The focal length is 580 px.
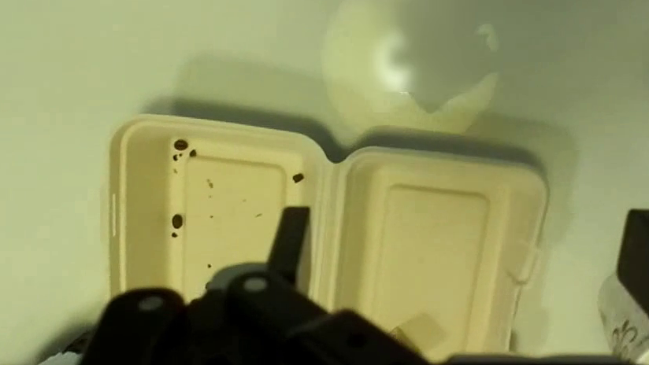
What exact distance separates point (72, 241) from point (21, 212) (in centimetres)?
5.0

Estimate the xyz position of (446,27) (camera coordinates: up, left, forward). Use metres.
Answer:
(0.108, -0.085, 0.394)

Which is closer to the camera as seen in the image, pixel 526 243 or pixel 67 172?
pixel 526 243

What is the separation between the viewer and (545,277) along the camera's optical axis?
1.431 ft

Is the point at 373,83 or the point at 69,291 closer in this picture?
the point at 373,83

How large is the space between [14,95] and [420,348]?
0.39m

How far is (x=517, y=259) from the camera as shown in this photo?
41.3 cm

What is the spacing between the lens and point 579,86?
389 mm

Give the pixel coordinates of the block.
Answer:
(403, 337)

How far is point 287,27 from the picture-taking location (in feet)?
1.36

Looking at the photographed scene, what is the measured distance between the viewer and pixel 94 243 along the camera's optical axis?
0.51 metres

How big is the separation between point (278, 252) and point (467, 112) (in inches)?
12.09

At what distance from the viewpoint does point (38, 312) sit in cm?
54.1

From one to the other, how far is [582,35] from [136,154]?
32.5 cm

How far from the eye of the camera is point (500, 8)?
1.257ft

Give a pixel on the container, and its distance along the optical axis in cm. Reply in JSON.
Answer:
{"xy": [443, 241], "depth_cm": 43.9}

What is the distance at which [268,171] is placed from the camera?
448mm

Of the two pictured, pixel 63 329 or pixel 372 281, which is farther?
pixel 63 329

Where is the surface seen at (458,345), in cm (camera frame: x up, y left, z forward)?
(-13.2, -10.8, 46.4)
